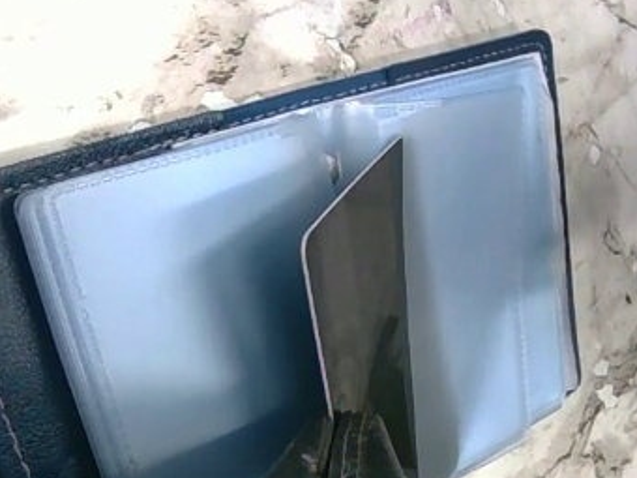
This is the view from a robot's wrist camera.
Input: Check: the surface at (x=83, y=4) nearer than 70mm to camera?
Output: No
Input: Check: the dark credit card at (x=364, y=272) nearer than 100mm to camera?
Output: No
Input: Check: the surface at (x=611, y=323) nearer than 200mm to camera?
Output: No
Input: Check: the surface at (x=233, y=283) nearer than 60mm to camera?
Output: No
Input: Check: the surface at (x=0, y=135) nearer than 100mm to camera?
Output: No
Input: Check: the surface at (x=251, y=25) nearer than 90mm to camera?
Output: No
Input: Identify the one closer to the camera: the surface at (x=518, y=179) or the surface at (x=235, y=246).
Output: The surface at (x=235, y=246) is nearer the lens.
